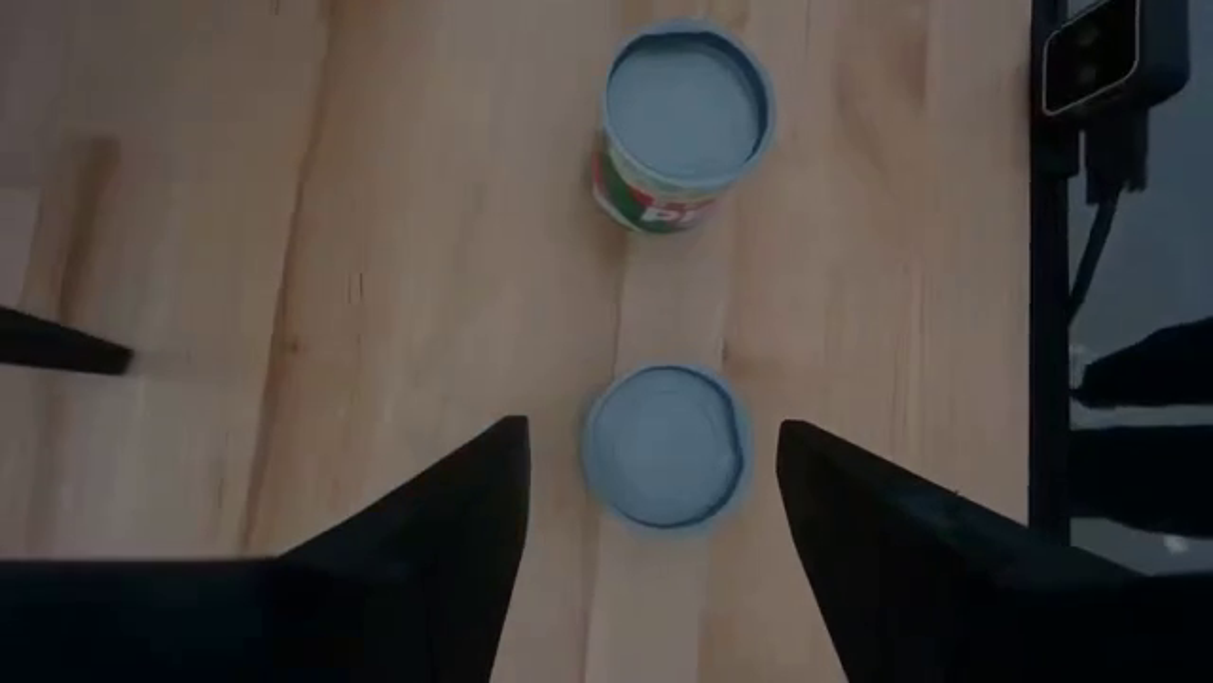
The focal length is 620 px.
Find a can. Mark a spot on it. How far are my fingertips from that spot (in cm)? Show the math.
Where the fingertips would meet: pixel (667, 455), depth ~ 11.0 cm
Can: pixel (688, 93), depth ~ 22.4 cm
Forward = object depth - fingertip depth = 22.4 - 11.0 = 11.4 cm
Right of the fingertips ~ 1.9 cm
Down from the fingertips ~ -11.2 cm
Straight-line distance = sqrt(forward**2 + right**2 + down**2) = sqrt(11.4**2 + 1.9**2 + (-11.2)**2) = 16.1 cm
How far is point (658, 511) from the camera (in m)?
0.227
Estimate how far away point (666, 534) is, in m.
0.223
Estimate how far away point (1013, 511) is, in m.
0.276
